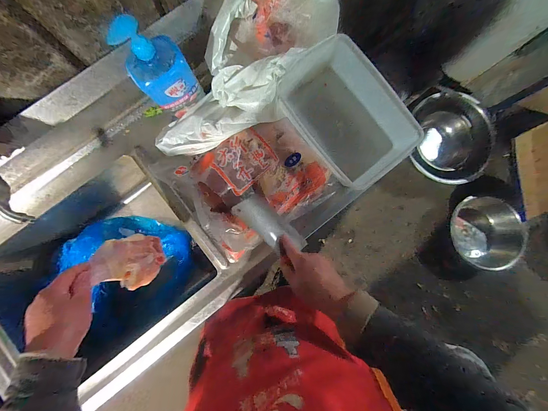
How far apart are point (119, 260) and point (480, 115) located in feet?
6.13

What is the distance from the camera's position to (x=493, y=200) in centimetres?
158.1

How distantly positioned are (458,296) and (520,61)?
131.7 cm

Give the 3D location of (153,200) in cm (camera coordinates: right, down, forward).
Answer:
(-44.6, -2.0, 89.5)

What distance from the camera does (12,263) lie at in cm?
69.7

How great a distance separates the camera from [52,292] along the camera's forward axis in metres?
0.36

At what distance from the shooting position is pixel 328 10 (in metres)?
0.56

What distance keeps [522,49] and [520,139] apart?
1.430 feet

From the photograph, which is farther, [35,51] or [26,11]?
[35,51]

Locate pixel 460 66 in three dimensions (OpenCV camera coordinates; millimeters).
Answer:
(1065, -794, 1387)

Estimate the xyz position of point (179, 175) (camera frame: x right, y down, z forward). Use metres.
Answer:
(-0.232, -0.074, 0.597)

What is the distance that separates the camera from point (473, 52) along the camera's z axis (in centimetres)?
131.2

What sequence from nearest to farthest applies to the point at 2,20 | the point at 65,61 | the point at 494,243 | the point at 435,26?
the point at 2,20
the point at 65,61
the point at 435,26
the point at 494,243

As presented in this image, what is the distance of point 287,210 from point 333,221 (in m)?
0.95

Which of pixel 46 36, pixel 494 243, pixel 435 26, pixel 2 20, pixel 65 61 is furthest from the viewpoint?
pixel 494 243

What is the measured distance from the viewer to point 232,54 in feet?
2.08

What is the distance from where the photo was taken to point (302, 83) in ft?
2.19

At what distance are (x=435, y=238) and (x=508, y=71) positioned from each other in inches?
39.66

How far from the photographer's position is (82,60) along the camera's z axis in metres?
0.56

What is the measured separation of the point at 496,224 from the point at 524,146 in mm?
583

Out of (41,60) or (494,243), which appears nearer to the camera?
(41,60)

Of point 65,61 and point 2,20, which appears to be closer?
point 2,20

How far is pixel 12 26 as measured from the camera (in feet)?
1.45
